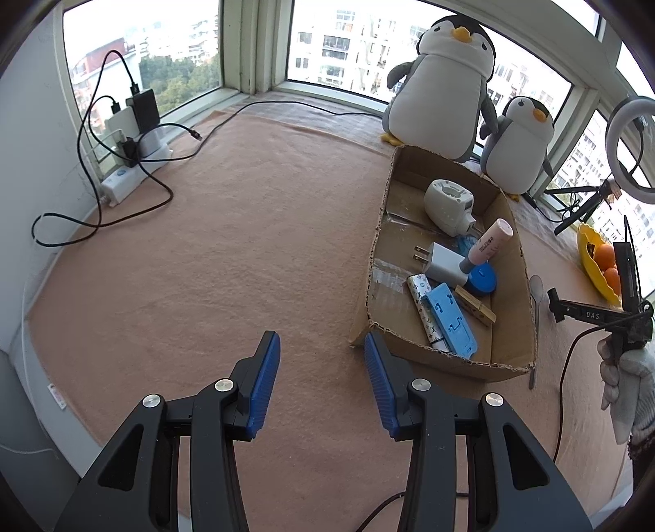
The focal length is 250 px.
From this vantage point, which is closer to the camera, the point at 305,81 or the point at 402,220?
the point at 402,220

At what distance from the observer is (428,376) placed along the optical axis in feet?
0.655

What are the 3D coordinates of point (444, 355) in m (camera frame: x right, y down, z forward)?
(0.081, 0.055, 0.149)

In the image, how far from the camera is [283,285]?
0.232 metres

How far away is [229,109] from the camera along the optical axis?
423mm

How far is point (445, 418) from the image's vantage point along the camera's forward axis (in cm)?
5.9

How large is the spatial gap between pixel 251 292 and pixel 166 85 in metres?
0.455

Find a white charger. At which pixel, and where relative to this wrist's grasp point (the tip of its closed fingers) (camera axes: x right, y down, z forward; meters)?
(443, 262), offset (0.123, -0.045, 0.106)

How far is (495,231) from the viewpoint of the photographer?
0.595ft

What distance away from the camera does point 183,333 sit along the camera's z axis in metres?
0.194

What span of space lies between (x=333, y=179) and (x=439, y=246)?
163 mm

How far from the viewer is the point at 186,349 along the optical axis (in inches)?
7.36

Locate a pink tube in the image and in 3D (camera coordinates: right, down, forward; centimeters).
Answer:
(489,245), at (15.0, -2.5, 19.2)

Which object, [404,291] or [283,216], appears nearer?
[404,291]

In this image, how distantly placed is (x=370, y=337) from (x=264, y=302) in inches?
5.26

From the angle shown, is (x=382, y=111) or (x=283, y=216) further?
(x=382, y=111)

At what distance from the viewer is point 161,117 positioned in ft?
1.129

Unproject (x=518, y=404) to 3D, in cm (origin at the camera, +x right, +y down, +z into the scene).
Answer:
(21.7, 14.6, 18.7)

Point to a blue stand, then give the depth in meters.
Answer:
(450, 323), 0.206 meters

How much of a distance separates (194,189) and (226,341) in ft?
0.678
